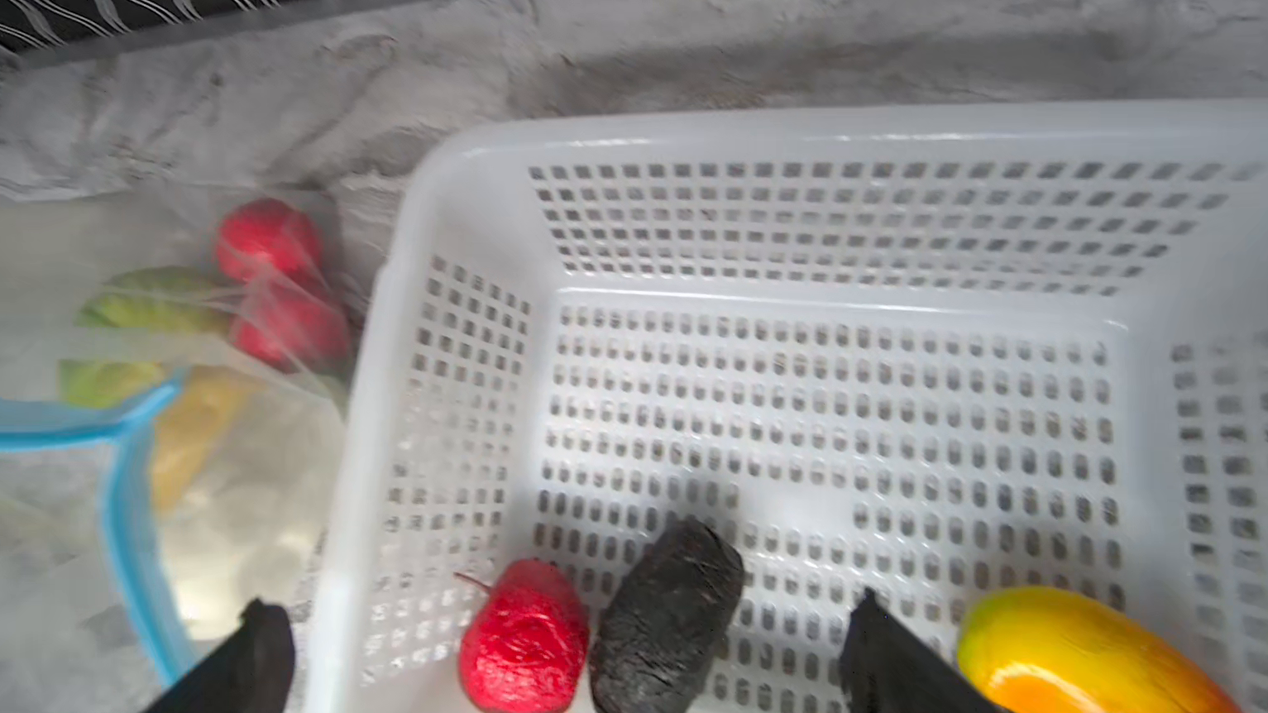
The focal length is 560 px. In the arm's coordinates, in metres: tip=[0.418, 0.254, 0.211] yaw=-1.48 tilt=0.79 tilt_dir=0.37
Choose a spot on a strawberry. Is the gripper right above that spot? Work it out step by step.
Strawberry: at (522, 645)
Spot straight below the gripper: (660, 545)
Offset right in the image ≈ -0.056 m
Offset up in the image ≈ -0.036 m
Image right, in the arm's axes = (cos(yaw), sin(yaw)) = (cos(-1.48), sin(-1.48)) = (0.091, -0.996)
Image up, in the arm's axes = (-sin(yaw), cos(yaw)) = (0.996, 0.091)
Move = offset right * image right + offset up * image up = -0.056 * (0.091, -0.996) + (-0.036) * (0.996, 0.091) = (-0.041, 0.052) m
Target = tip + move = (0.418, 0.254) + (-0.041, 0.052) = (0.377, 0.306) m
Distance to move = sqrt((-0.041)^2 + 0.052^2) = 0.066 m
Lined up (within 0.02 m)? 0.066 >= 0.02, so no
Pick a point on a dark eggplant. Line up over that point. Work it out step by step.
Dark eggplant: at (662, 629)
Spot straight below the gripper: (660, 545)
Offset right in the image ≈ 0.001 m
Offset up in the image ≈ -0.029 m
Image right, in the arm's axes = (cos(yaw), sin(yaw)) = (cos(-1.48), sin(-1.48)) = (0.091, -0.996)
Image up, in the arm's axes = (-sin(yaw), cos(yaw)) = (0.996, 0.091)
Move = offset right * image right + offset up * image up = 0.001 * (0.091, -0.996) + (-0.029) * (0.996, 0.091) = (-0.029, -0.004) m
Target = tip + move = (0.418, 0.254) + (-0.029, -0.004) = (0.389, 0.250) m
Distance to move = sqrt((-0.029)^2 + (-0.004)^2) = 0.029 m
Lined up to begin with (within 0.02 m)? 0.029 >= 0.02, so no
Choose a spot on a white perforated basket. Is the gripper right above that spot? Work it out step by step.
White perforated basket: at (834, 134)
Spot straight below the gripper: (660, 545)
Offset right in the image ≈ 0.075 m
Offset up in the image ≈ 0.134 m
Image right, in the arm's axes = (cos(yaw), sin(yaw)) = (cos(-1.48), sin(-1.48)) = (0.091, -0.996)
Image up, in the arm's axes = (-sin(yaw), cos(yaw)) = (0.996, 0.091)
Move = offset right * image right + offset up * image up = 0.075 * (0.091, -0.996) + 0.134 * (0.996, 0.091) = (0.140, -0.063) m
Target = tip + move = (0.418, 0.254) + (0.140, -0.063) = (0.558, 0.191) m
Distance to move = sqrt(0.140^2 + (-0.063)^2) = 0.154 m
Lined up (within 0.02 m)? 0.154 >= 0.02, so no
